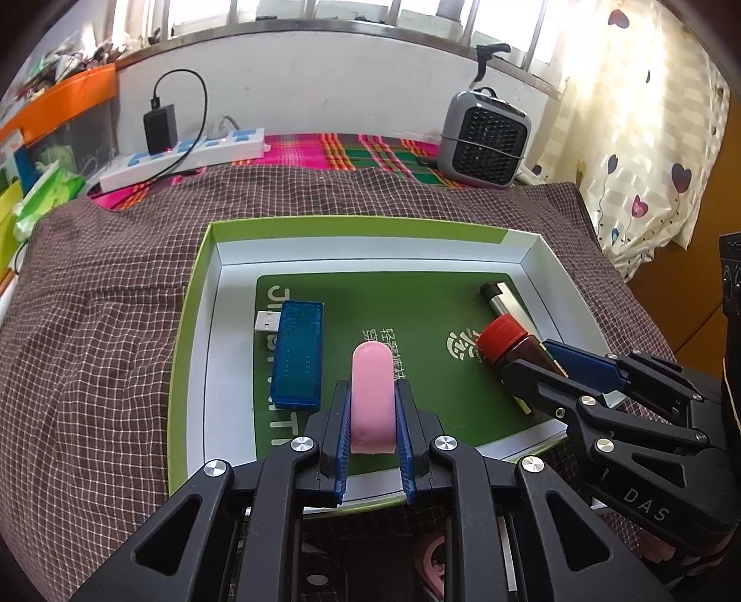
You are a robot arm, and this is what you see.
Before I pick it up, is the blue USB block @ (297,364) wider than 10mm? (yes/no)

Yes.

